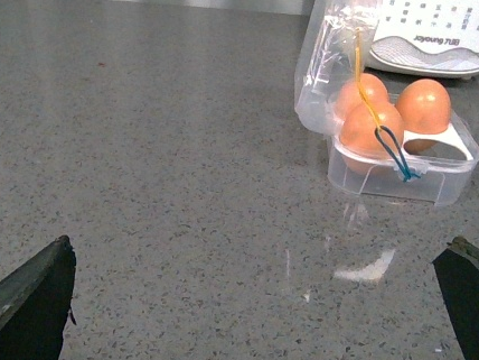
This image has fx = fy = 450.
so is the box seen at (403, 165) left of the tool tip or what
Options: Yes | No
Answer: No
For this image, determine the depth of the box seen at (403, 165).
Options: 30.1 centimetres | 63.5 centimetres | 14.3 centimetres | 6.8 centimetres
Answer: 30.1 centimetres
